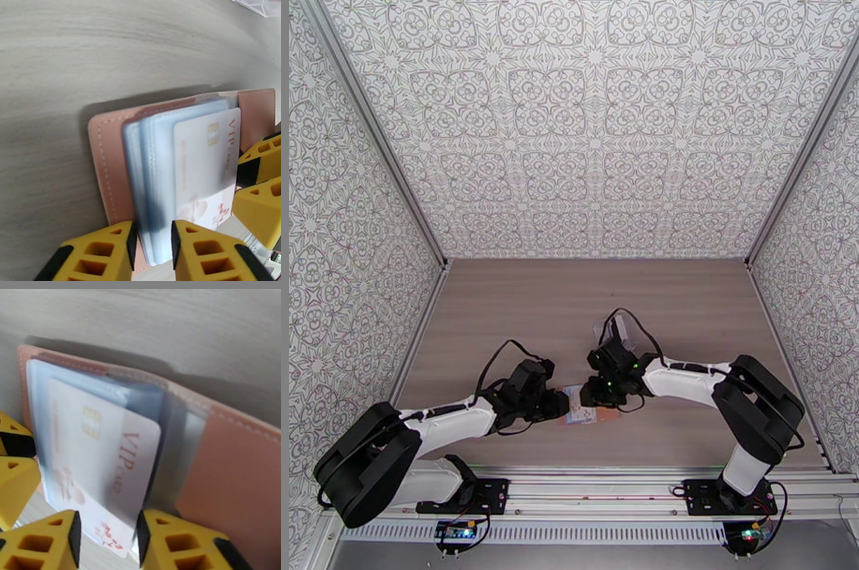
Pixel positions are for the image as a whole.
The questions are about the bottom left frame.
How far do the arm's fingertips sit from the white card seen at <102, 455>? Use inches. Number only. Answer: 1.2
